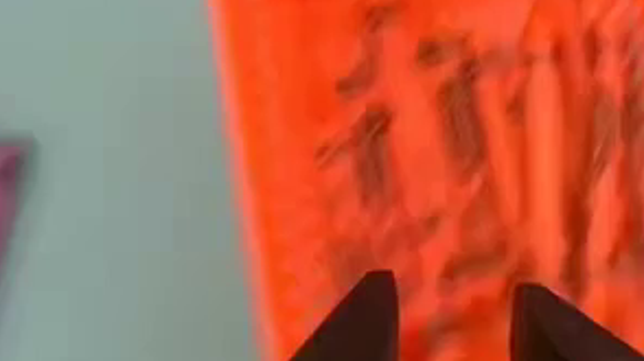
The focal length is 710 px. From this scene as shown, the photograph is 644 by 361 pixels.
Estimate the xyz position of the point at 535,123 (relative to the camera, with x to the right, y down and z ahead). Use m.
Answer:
(0.059, -0.015, 0.190)

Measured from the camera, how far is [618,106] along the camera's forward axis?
0.605ft

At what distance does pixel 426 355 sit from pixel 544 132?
0.068 m

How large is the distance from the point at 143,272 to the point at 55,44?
76 millimetres

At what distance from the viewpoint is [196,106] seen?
21.5 cm

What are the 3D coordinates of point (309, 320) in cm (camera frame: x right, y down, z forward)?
(-0.2, 3.2, 16.1)

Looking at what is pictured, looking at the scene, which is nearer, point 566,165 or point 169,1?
point 566,165

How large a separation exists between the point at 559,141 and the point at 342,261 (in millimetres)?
67

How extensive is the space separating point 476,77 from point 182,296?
10.3 centimetres

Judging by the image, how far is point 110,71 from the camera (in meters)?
0.221

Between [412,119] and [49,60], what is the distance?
4.44 inches

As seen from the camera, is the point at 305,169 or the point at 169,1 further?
the point at 169,1

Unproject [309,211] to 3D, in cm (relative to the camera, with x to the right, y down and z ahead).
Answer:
(-0.2, 0.8, 18.4)

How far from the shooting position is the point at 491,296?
0.596 feet

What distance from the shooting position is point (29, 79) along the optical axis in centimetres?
22.4

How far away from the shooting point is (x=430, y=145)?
0.633 ft

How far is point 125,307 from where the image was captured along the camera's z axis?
20.6 centimetres

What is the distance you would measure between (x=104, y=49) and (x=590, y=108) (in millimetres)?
144

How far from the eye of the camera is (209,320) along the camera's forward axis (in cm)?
20.2

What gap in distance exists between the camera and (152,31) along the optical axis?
0.222 meters
